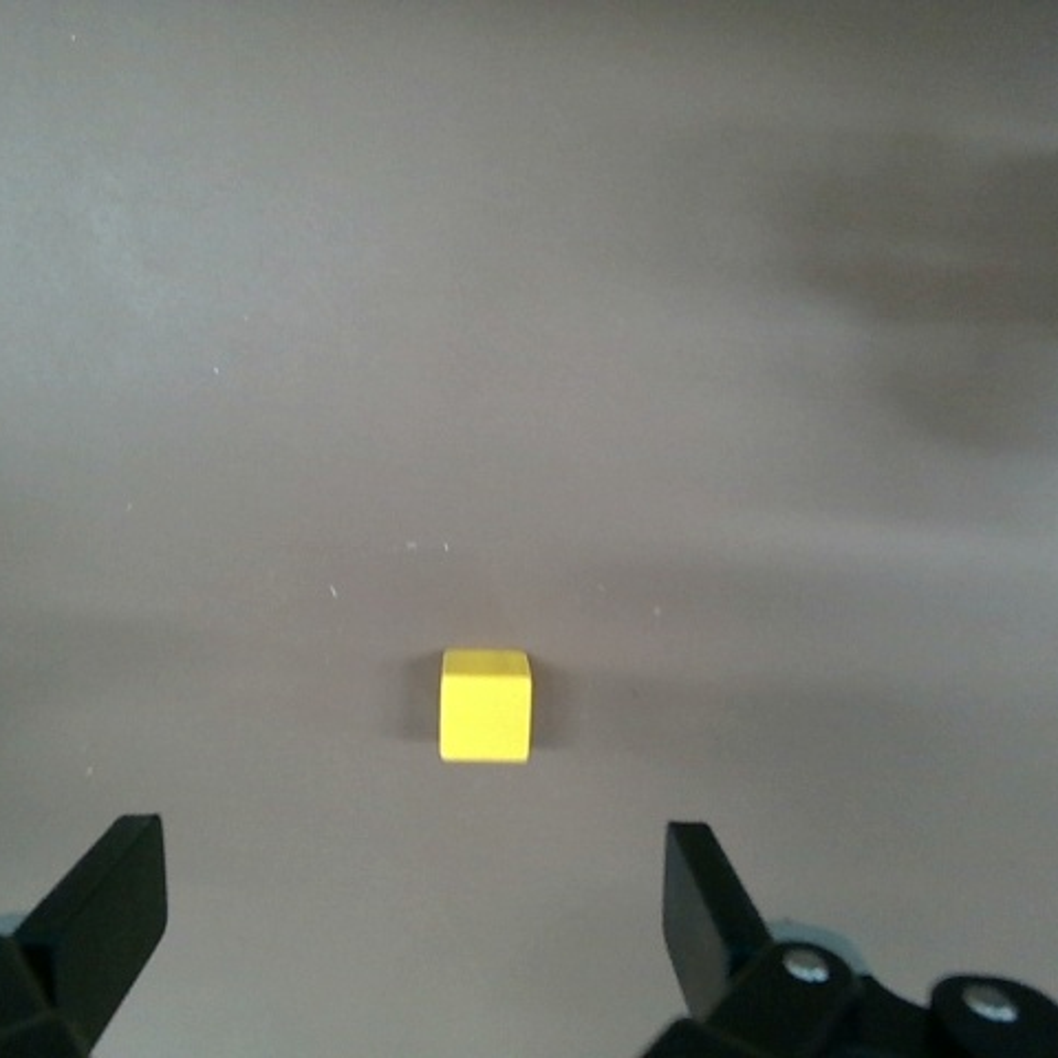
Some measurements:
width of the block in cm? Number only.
5.1

